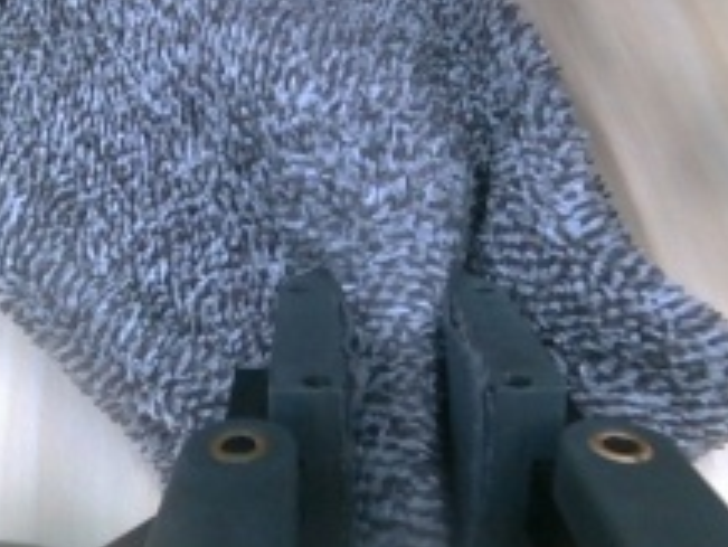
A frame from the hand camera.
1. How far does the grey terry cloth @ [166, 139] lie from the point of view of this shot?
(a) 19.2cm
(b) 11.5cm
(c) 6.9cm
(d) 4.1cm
b
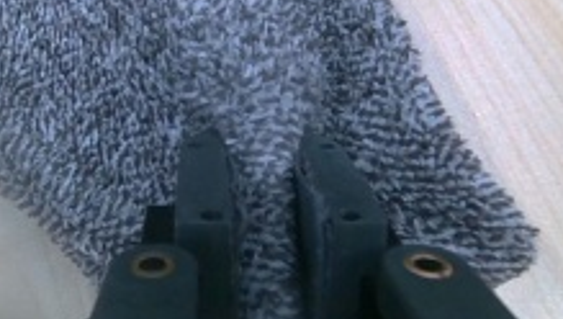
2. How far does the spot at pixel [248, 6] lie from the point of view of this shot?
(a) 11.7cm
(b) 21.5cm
a
